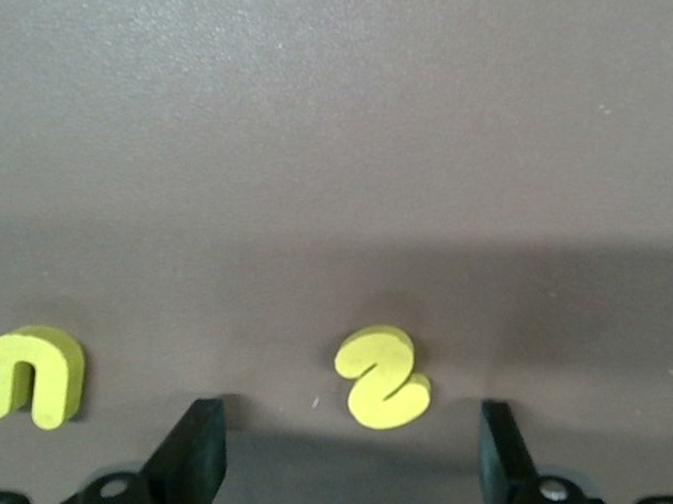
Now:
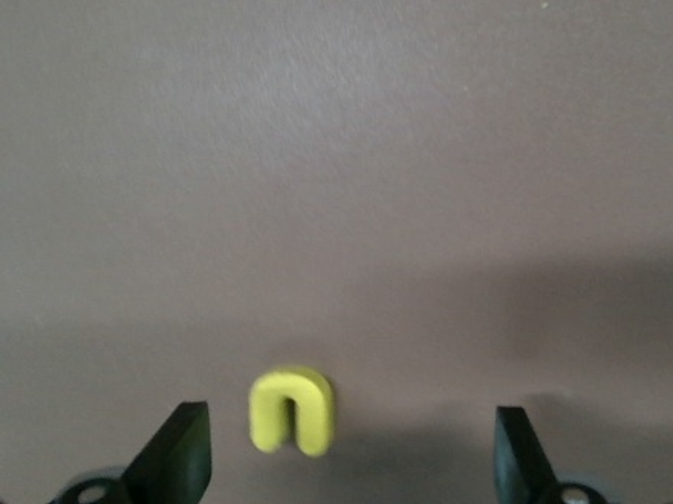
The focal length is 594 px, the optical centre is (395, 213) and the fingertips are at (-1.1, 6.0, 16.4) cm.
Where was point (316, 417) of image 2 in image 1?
[56, 387]
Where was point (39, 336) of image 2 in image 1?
out of view
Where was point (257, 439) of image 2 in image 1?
out of view
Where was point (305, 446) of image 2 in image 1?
[37, 418]
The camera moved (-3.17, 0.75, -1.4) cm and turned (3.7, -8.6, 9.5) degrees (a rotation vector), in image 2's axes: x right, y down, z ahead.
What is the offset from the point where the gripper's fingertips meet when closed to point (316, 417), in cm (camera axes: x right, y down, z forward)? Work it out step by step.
Same point in image 1: (56, 387)
Lens distortion: small
Corrected for the turn = (56, 387) rotated by (-3.7, 8.6, -9.5) degrees = (193, 461)
Disparity in x = 193 - 316 = -123 px
Pixels from centre = 193 - 395 = -202 px
Depth = (focal length * move right - pixels from centre * move ahead) / disparity = (594 * (-3.17) - (-202) * (-1.4)) / (-123) = (-1882.98 - 282.8) / (-123) = -2165.78 / (-123) = 17.6 cm
Right of the camera = (x - centre x) * depth / focal length = (316 - 395) * 17.6 / 594 = -2.3 cm
Down from the camera = (y - centre y) * depth / focal length = (417 - 213) * 17.6 / 594 = 6.0 cm
From the fingertips = (right, down, depth) - fingertips = (-2.3, 6.0, 17.6) - (-1.1, 6.0, 16.4) = (-1.2, 0.0, 1.2) cm
Between the fingers? maybe
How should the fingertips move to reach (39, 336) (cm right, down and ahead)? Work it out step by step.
Same point in image 1: out of view, so can't triangulate
Depth by eye ~ 19.9 cm
Right of the camera ~ -12.1 cm
Down from the camera ~ 4.2 cm
From the fingertips = (right, down, depth) - fingertips = (-12.1, 4.2, 19.9) - (-1.1, 6.0, 16.4) = (-11.0, -1.8, 3.5) cm
Between the fingers? no
